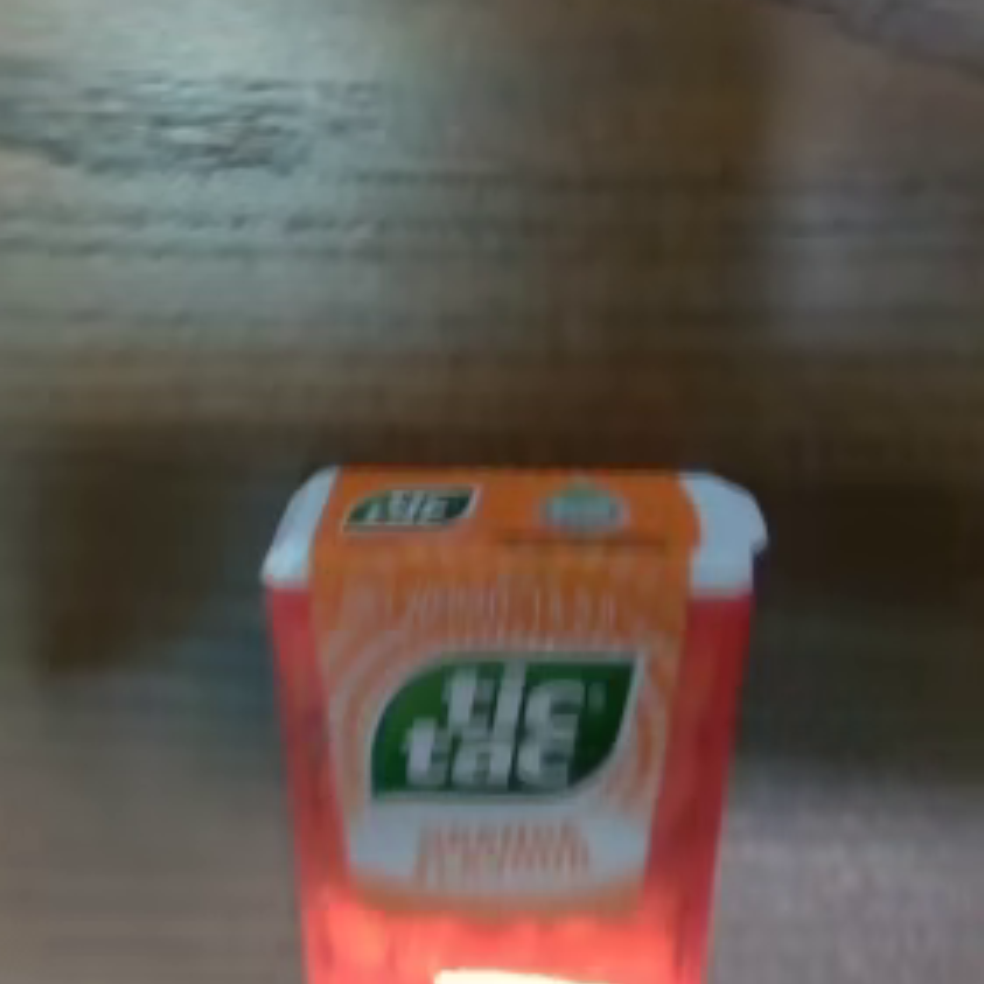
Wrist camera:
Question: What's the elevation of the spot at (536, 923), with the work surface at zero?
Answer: About 18 millimeters.

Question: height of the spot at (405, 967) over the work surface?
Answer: About 17 millimeters.

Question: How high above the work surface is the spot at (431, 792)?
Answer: About 18 millimeters.

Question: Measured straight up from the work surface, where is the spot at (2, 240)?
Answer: About 0 millimeters.

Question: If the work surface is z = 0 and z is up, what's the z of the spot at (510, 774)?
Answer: About 17 millimeters.

